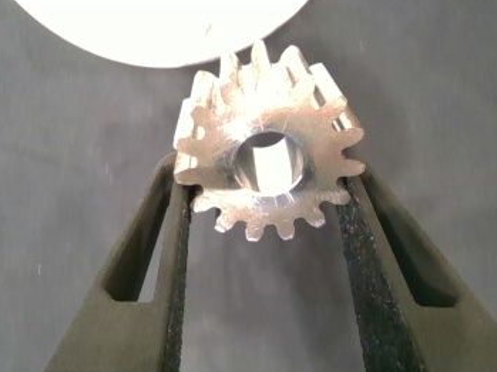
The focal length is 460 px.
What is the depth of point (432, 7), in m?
0.181
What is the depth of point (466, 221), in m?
0.220
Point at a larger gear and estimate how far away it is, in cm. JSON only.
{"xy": [269, 128], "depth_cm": 9.8}
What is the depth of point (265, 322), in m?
0.235
